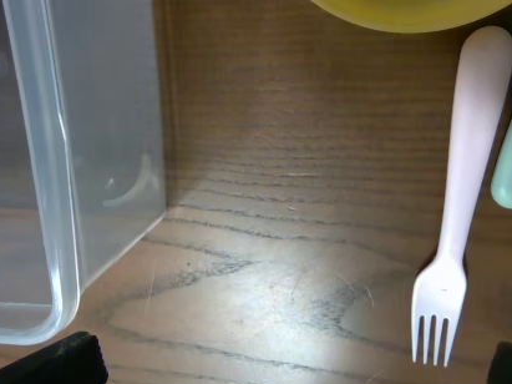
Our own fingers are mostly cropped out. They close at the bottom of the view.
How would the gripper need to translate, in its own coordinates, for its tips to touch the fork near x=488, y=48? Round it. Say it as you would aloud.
right by eight centimetres; up by seven centimetres; forward by eleven centimetres
